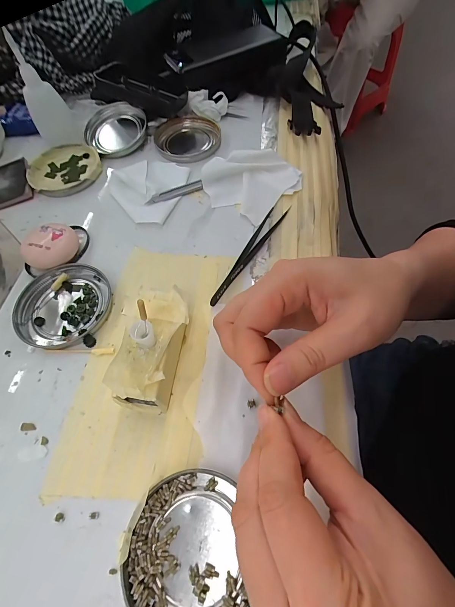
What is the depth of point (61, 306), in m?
0.254
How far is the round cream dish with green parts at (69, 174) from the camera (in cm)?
34.7
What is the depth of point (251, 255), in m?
0.269
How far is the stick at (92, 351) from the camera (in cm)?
23.7
